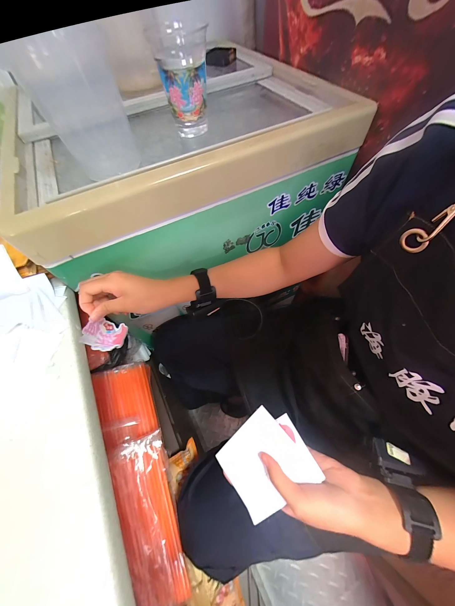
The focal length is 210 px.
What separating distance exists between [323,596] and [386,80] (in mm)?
1339

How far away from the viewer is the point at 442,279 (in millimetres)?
171

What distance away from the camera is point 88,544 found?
0.191 metres

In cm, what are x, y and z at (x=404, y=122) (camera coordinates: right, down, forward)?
(27.1, -27.7, 32.0)

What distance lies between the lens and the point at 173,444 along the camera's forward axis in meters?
0.547

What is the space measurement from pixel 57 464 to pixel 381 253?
41.5 cm

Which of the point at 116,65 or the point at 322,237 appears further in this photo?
the point at 116,65

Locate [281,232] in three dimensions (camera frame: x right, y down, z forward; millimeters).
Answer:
(126, -163, 482)

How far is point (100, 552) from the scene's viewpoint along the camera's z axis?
0.614ft

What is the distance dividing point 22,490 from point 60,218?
30.0 cm

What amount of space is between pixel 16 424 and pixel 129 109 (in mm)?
568

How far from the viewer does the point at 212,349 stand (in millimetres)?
488

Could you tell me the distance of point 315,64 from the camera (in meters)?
0.402

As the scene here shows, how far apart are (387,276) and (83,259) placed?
397 millimetres

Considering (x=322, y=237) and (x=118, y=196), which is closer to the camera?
(x=118, y=196)

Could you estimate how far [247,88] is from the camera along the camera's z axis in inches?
18.59

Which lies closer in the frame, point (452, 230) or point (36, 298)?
point (452, 230)

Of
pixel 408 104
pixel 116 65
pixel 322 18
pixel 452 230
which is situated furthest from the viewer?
pixel 116 65

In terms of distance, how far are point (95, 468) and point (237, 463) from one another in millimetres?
170

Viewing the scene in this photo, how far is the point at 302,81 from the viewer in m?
0.430

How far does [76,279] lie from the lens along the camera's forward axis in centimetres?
33.2

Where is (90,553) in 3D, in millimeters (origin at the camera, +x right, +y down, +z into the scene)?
(-123, 225, 187)

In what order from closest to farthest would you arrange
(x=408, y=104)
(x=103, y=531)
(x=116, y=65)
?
(x=103, y=531) < (x=408, y=104) < (x=116, y=65)
